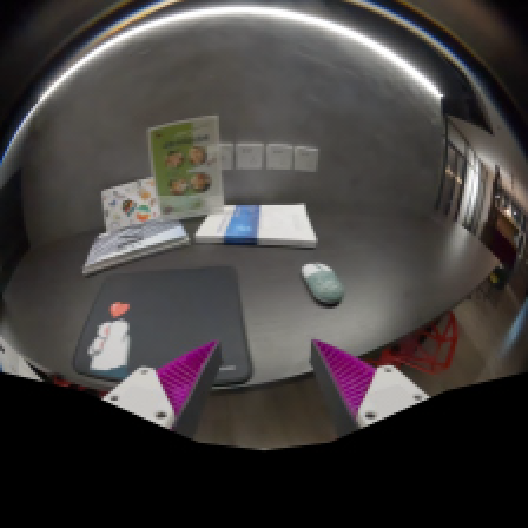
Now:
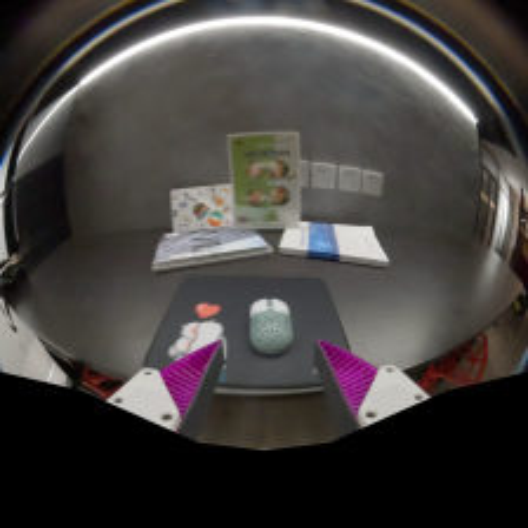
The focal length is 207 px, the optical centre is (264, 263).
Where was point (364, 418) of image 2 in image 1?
on the gripper
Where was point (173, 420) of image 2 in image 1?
on the gripper
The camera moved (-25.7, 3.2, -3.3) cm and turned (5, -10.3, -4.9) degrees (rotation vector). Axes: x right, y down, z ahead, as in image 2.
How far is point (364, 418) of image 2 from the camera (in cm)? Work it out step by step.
In image 1: it moves with the camera, so can't triangulate
Depth by eye ≈ 5.6 cm
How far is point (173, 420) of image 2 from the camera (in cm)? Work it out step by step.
In image 1: it moves with the camera, so can't triangulate
Depth by eye ≈ 5.7 cm
